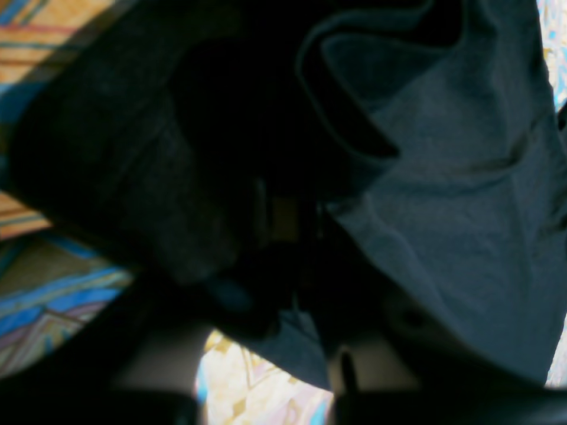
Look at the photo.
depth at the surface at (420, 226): 0.18 metres
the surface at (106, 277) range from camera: 0.09 metres
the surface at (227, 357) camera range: 0.13 metres
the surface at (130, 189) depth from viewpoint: 0.09 metres
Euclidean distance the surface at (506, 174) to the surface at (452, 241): 0.07 metres
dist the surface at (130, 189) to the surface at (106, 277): 0.03 metres
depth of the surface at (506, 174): 0.23 metres
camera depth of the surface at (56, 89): 0.08 metres
